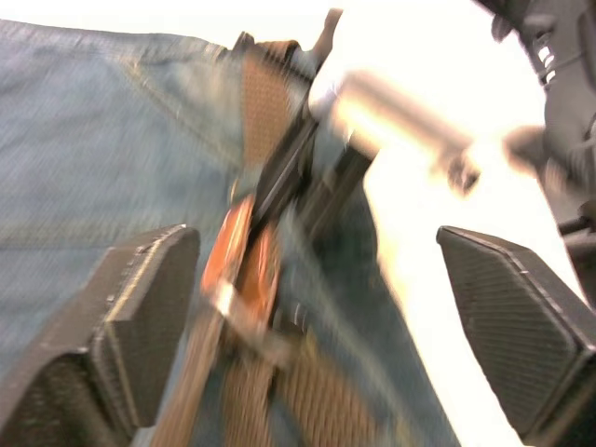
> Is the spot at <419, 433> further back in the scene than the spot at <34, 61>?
No.
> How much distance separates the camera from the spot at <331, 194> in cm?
17.2
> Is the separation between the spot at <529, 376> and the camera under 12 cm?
Yes.
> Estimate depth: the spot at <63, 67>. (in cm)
25.4
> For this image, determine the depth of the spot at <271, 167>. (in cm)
17.2
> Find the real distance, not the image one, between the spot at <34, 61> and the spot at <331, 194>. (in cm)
23.7
